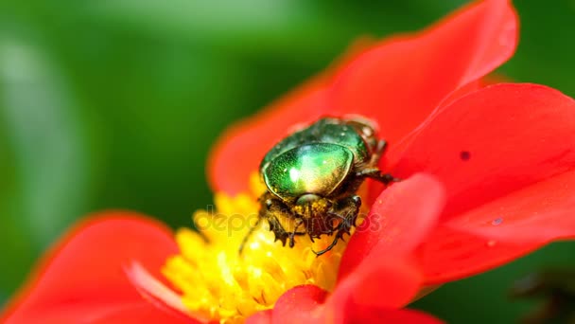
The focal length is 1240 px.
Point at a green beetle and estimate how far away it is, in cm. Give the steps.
Position in the image: (320, 179)
Endpoints: (240, 251), (371, 122)
Apparent span = √((371 - 240)² + (251 - 122)²) = 184 px
True span ≈ 1.8 cm
Distance = focal length · true span / apparent span = 1240 · 1.8 / 184 = 12.1 cm
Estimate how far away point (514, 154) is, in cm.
11.7
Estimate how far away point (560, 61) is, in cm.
16.6
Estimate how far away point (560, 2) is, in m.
0.167
